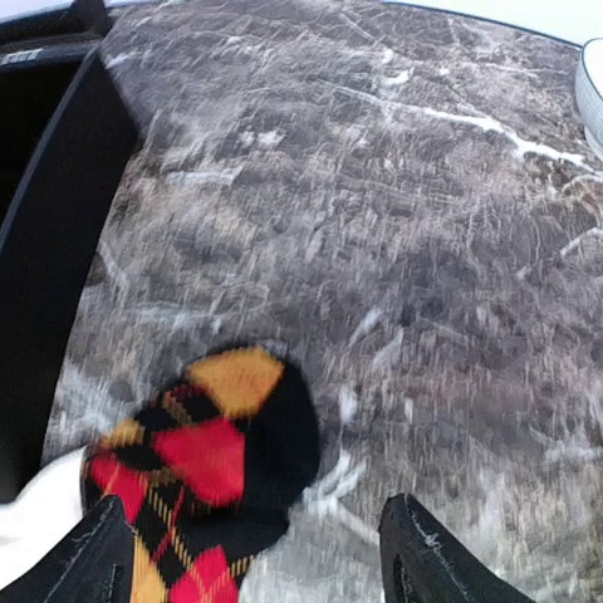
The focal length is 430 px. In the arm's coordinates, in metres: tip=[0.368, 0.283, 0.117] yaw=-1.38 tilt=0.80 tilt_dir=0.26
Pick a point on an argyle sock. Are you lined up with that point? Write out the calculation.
Argyle sock: at (210, 464)
Going straight down, the gripper lands at: (274, 490)
Offset right in the image ≈ -0.026 m
Offset up in the image ≈ 0.012 m
Image right, in the arm's axes = (cos(yaw), sin(yaw)) = (cos(-1.38), sin(-1.38)) = (0.190, -0.982)
Image up, in the arm's axes = (-sin(yaw), cos(yaw)) = (0.982, 0.190)
Move = offset right × image right + offset up × image up = -0.026 × (0.190, -0.982) + 0.012 × (0.982, 0.190) = (0.007, 0.028) m
New position = tip + move = (0.368, 0.283) + (0.007, 0.028) = (0.375, 0.311) m
Distance to move = √(0.007² + 0.028²) = 0.029 m
Lined up (within 0.02 m)? 0.029 ≥ 0.02, so no
